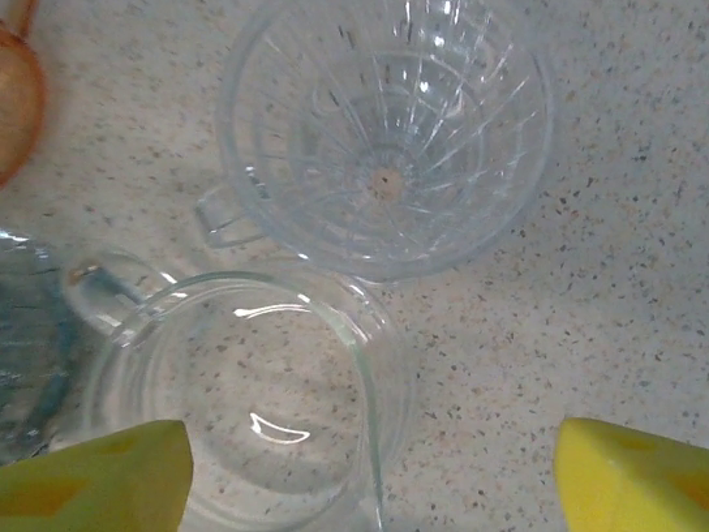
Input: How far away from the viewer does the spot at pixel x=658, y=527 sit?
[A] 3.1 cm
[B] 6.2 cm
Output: B
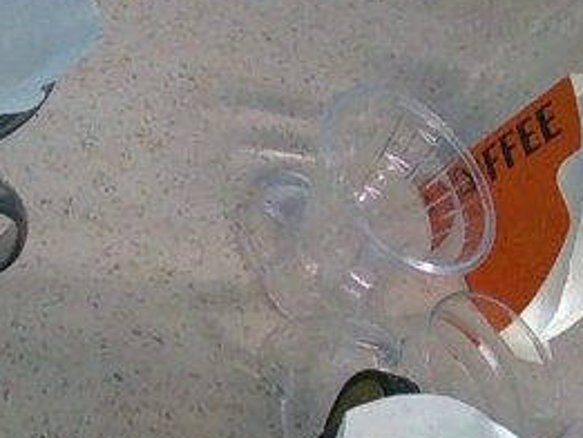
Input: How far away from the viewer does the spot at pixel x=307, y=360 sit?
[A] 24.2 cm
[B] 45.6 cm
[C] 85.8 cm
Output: B
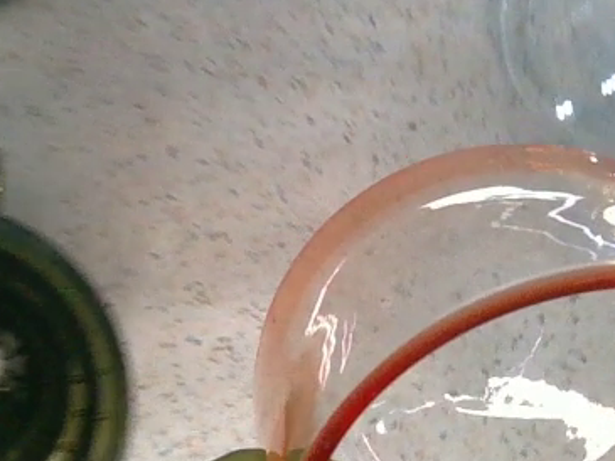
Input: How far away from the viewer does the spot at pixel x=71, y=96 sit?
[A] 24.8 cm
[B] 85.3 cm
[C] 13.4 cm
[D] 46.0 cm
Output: A
